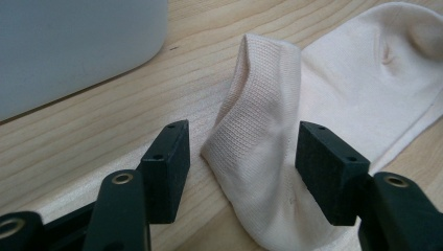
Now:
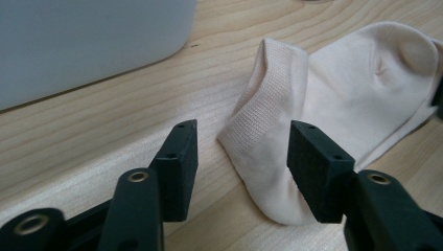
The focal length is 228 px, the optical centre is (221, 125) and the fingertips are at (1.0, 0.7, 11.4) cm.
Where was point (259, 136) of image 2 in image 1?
[244, 151]
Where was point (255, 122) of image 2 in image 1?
[238, 135]
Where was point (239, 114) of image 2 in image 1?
[220, 126]
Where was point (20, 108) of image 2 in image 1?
out of view
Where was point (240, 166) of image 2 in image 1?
[226, 186]
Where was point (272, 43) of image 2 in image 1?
[255, 39]
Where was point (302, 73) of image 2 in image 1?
[293, 72]
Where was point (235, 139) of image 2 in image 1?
[218, 155]
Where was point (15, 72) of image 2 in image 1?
out of view
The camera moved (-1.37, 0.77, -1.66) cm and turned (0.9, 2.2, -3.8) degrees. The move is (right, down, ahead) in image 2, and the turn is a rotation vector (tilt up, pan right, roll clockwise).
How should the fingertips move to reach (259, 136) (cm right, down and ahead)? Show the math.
Same point in image 1: (244, 151)
Lens distortion: small
Without the rotation = (244, 151) rotated by (-0.9, -2.2, 3.8) degrees = (233, 156)
Disparity in x = 233 - 259 = -26 px
Pixels from centre = 233 - 221 = 12 px
Depth = (focal length * move right - pixels from centre * move ahead) / disparity = (228 * (-1.37) - 12 * (-1.66)) / (-26) = (-312.36 - (-19.92)) / (-26) = -292.44 / (-26) = 11.2 cm
Right of the camera = (x - centre x) * depth / focal length = (259 - 221) * 11.2 / 228 = 1.9 cm
Down from the camera = (y - centre y) * depth / focal length = (136 - 125) * 11.2 / 228 = 0.5 cm
Offset = (right, down, depth) - fingertips = (1.9, 0.5, 11.2) - (1.0, 0.7, 11.4) = (0.9, -0.2, -0.2) cm
Between the fingers? yes
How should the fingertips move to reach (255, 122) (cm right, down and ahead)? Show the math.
Same point in image 1: (238, 135)
Lens distortion: small
Without the rotation = (238, 135) rotated by (-0.9, -2.2, 3.8) degrees = (228, 139)
Disparity in x = 228 - 255 = -27 px
Pixels from centre = 228 - 221 = 7 px
Depth = (focal length * move right - pixels from centre * move ahead) / disparity = (228 * (-1.37) - 7 * (-1.66)) / (-27) = (-312.36 - (-11.62)) / (-27) = -300.74 / (-27) = 11.1 cm
Right of the camera = (x - centre x) * depth / focal length = (255 - 221) * 11.1 / 228 = 1.7 cm
Down from the camera = (y - centre y) * depth / focal length = (122 - 125) * 11.1 / 228 = -0.1 cm
Offset = (right, down, depth) - fingertips = (1.7, -0.1, 11.1) - (1.0, 0.7, 11.4) = (0.7, -0.8, -0.3) cm
Between the fingers? yes
